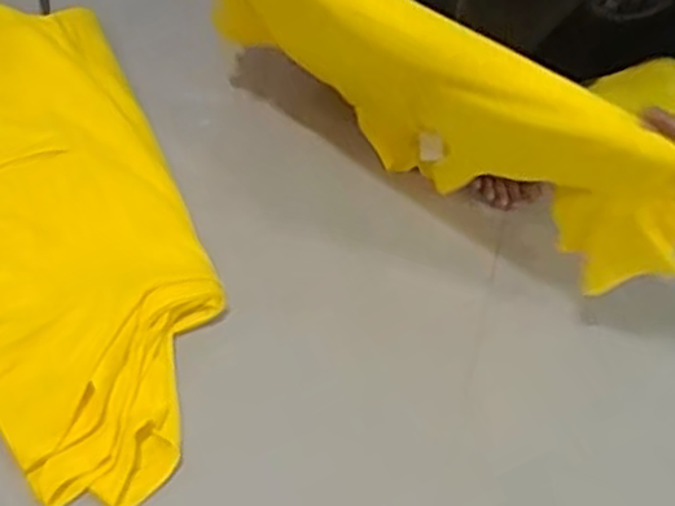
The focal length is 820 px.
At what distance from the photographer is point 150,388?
34.71 inches

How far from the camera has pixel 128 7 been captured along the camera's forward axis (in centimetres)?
122.2

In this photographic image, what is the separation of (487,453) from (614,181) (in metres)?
0.348

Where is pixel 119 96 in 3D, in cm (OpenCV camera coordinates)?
(-28.8, -20.7, 105.4)

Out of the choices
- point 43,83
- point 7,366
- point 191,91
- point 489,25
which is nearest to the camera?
point 7,366

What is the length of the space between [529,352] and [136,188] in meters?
0.505

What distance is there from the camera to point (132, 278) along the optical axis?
2.998 ft

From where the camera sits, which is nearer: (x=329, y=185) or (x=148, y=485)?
(x=148, y=485)

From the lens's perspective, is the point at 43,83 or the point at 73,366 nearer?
the point at 73,366

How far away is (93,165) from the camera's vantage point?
0.991 meters

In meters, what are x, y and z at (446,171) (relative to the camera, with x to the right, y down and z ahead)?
(0.137, -0.106, 1.080)

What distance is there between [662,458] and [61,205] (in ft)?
2.360

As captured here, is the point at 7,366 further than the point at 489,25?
No

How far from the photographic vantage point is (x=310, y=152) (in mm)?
1141

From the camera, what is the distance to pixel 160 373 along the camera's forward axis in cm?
89.1

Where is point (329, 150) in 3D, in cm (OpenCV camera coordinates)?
(-1.2, -14.2, 114.0)

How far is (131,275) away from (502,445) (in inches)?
17.78

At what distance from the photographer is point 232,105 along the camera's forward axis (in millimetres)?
1175

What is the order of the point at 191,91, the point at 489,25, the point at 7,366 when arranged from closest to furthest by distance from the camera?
the point at 7,366
the point at 489,25
the point at 191,91

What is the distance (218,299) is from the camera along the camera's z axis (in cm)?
94.1

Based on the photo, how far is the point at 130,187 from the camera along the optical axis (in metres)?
0.984

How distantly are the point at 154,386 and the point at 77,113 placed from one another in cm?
37.9

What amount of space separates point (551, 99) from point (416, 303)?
0.358 metres
